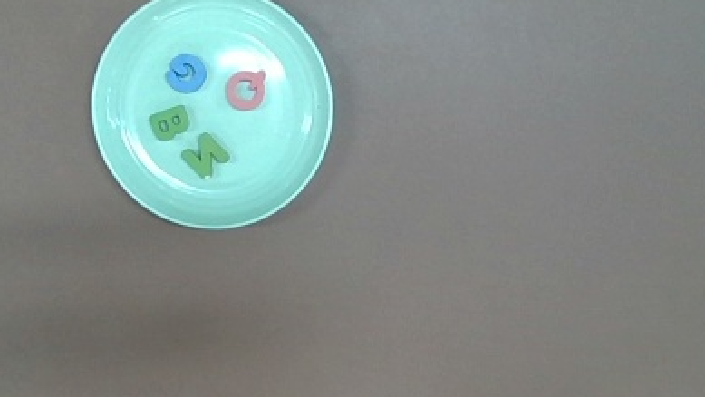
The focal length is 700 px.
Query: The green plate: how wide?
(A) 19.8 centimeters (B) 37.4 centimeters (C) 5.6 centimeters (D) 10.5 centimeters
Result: (A) 19.8 centimeters
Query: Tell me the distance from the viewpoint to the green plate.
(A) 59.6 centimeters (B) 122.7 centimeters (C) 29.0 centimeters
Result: (A) 59.6 centimeters
